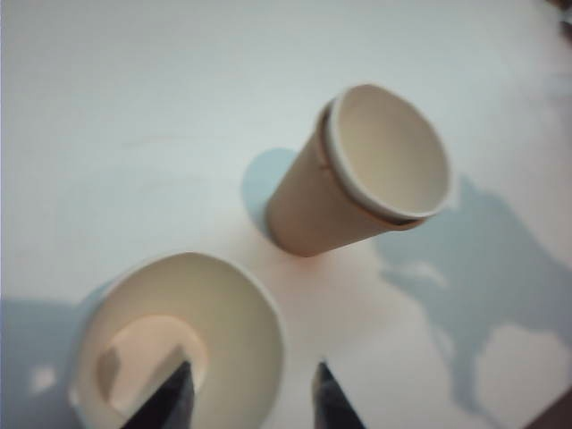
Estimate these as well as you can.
Query: Robot, how far are your fingertips from the cup located at (370, 174)?
Result: 182 millimetres
